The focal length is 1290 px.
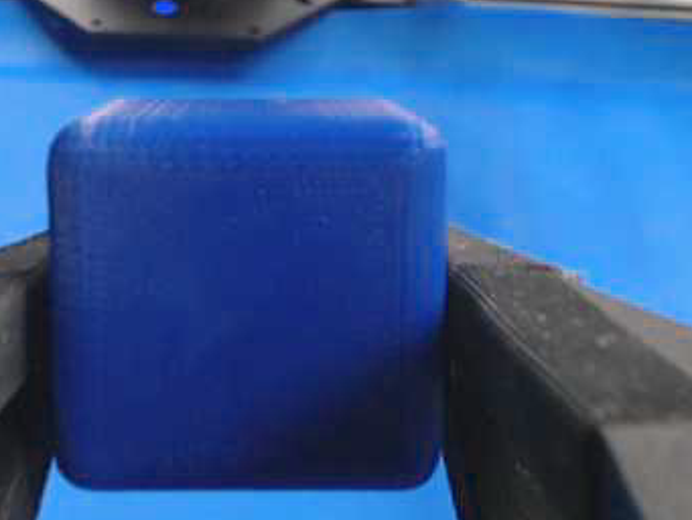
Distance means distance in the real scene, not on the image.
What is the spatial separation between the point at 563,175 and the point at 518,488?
1.593ft

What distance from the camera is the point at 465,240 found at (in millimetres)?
153

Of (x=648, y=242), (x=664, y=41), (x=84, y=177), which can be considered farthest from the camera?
(x=664, y=41)

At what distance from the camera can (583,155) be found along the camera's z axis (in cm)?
62.3

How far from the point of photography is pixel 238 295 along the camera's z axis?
137 mm

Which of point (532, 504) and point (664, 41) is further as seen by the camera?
point (664, 41)

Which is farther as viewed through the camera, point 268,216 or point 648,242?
point 648,242

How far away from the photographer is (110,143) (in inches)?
5.26

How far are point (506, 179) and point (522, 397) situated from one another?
1.607 feet

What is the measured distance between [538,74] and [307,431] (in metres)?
0.545

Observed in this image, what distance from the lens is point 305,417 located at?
139 mm

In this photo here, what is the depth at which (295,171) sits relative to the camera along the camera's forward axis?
0.135 m

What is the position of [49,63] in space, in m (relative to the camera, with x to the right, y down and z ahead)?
(-0.144, -0.096, 0.618)

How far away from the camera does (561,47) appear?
663 millimetres

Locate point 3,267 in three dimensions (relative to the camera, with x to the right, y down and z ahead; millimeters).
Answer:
(-37, 1, 139)

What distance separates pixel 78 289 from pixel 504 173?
48.4cm

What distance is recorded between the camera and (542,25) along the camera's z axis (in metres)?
0.660

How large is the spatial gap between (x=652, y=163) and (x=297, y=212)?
514mm

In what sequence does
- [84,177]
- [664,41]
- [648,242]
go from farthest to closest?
[664,41]
[648,242]
[84,177]

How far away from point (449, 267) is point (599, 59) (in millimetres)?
545

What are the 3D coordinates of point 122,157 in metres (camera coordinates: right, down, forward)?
(-0.023, -0.011, 0.133)

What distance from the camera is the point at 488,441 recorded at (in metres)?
0.138

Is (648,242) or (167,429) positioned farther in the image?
(648,242)
